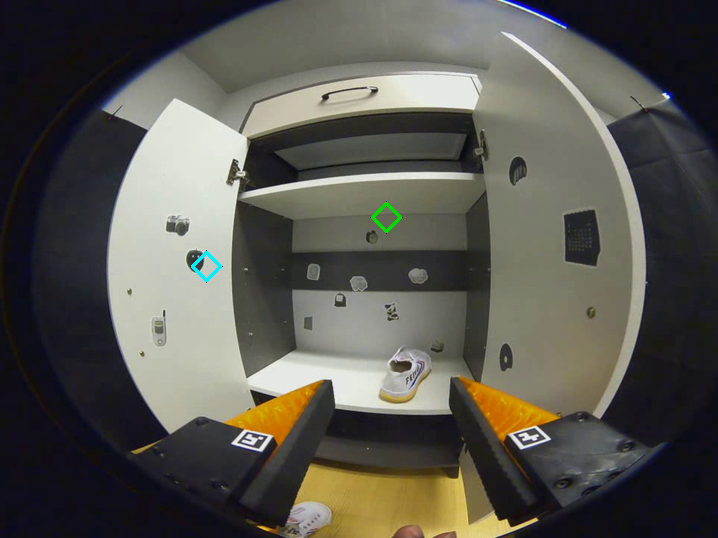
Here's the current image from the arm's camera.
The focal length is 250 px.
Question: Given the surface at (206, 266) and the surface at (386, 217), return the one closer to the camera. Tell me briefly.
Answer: The surface at (206, 266) is nearer the lens.

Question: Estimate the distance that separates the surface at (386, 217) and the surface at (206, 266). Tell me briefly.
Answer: The distance is about 47.9cm.

